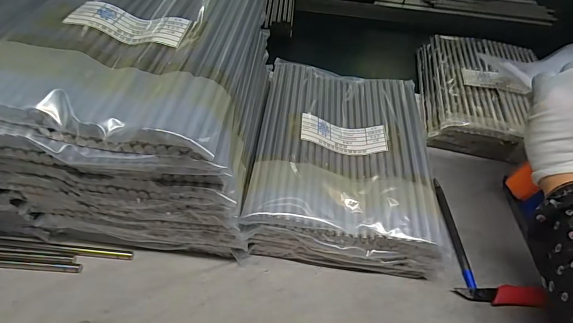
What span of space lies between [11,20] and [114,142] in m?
0.160

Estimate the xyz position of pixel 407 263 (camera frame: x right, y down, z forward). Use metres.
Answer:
(0.116, 0.097, 0.345)

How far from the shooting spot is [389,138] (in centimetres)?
39.4

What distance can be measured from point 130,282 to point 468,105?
44.9 centimetres

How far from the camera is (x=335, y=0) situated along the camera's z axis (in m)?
0.667

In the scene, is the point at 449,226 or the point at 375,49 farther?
the point at 375,49

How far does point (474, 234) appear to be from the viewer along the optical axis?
0.403 metres

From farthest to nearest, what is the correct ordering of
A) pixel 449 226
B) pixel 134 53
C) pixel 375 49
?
pixel 375 49, pixel 449 226, pixel 134 53

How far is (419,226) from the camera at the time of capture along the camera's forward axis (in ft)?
1.062

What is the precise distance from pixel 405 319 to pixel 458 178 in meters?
0.205

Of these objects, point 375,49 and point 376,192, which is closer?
point 376,192

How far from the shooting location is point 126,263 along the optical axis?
341mm

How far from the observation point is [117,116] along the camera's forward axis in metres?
0.235

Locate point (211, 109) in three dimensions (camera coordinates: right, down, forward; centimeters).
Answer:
(-5.3, -3.6, 24.8)

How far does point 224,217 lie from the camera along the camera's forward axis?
0.288 meters

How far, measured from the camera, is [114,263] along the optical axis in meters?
0.340

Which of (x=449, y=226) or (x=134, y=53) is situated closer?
(x=134, y=53)

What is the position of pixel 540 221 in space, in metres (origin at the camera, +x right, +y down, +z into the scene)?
(0.216, 0.051, 0.309)

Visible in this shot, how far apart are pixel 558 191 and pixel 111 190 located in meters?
0.365

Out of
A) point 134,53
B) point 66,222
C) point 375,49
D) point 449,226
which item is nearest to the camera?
point 134,53

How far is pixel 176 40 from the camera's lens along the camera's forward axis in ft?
0.963

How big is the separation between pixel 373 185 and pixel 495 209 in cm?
18.6

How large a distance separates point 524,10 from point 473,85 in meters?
0.312
